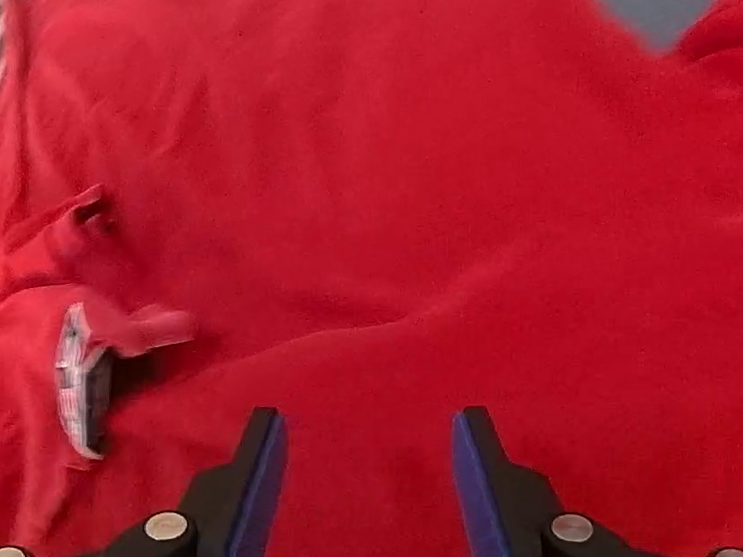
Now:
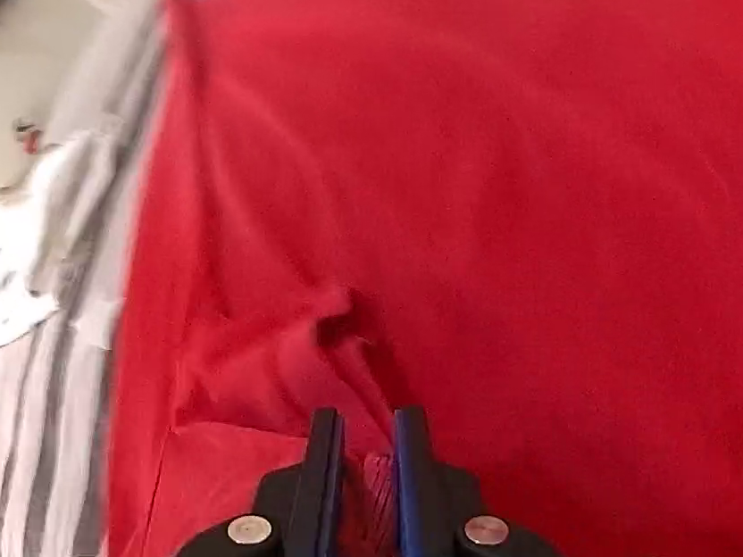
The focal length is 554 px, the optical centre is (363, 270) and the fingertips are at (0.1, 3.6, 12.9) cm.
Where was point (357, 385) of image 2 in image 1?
[100, 248]
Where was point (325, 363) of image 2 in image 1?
[80, 236]
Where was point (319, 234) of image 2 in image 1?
[89, 162]
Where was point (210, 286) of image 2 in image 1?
[14, 210]
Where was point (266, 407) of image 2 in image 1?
[50, 271]
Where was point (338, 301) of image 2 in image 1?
[90, 195]
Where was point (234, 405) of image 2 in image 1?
[30, 276]
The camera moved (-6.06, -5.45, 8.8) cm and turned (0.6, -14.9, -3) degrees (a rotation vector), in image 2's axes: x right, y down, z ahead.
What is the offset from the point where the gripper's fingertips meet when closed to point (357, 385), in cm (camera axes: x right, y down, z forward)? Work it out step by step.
In image 1: (100, 248)
Lens distortion: large, but it mostly cancels out here
With the camera's turn undone = (100, 248) rotated by (-0.6, 14.9, 3) degrees = (262, 246)
Parallax in y = 246 - 385 = -139 px
Pixels from centre = 246 - 270 = -24 px
Depth = (focal length * move down - pixels from centre * move ahead) / parallax = (554 * (-5.45) - (-24) * 8.8) / (-139) = (-3019.3 - (-211.2)) / (-139) = -2808.1 / (-139) = 20.2 cm
Right of the camera = (x - centre x) * depth / focal length = (357 - 363) * 20.2 / 554 = -0.2 cm
Down from the camera = (y - centre y) * depth / focal length = (385 - 270) * 20.2 / 554 = 4.2 cm
Offset = (right, down, depth) - fingertips = (-0.2, 4.2, 20.2) - (0.1, 3.6, 12.9) = (-0.3, 0.6, 7.3) cm
Between the fingers? no
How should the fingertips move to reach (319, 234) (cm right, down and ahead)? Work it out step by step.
In image 1: (89, 162)
Lens distortion: too large to triangulate
Depth ≈ 24.9 cm
Right of the camera = (x - centre x) * depth / focal length = (319 - 363) * 24.9 / 554 = -2.0 cm
Down from the camera = (y - centre y) * depth / focal length = (234 - 270) * 24.9 / 554 = -1.6 cm
Offset = (right, down, depth) - fingertips = (-2.0, -1.6, 24.9) - (0.1, 3.6, 12.9) = (-2.1, -5.2, 12.0) cm
Between the fingers? no
